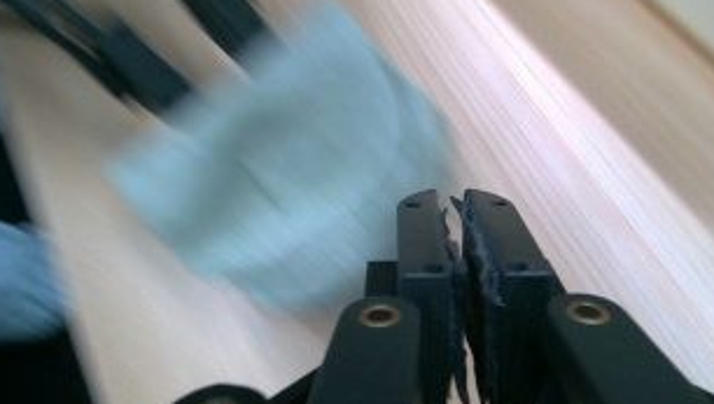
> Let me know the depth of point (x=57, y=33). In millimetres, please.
Its depth is about 132 mm.
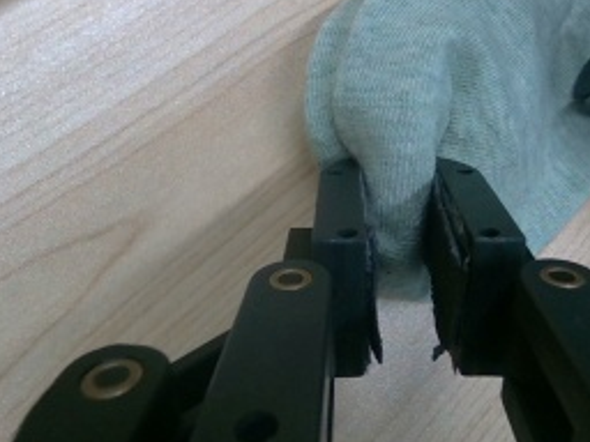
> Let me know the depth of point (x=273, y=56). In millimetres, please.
Its depth is about 114 mm.
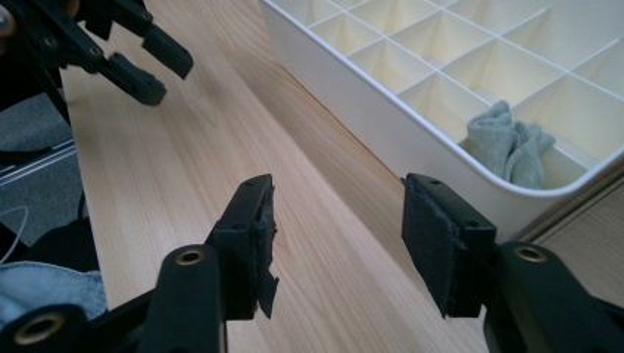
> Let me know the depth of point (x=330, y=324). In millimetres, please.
Its depth is about 191 mm.
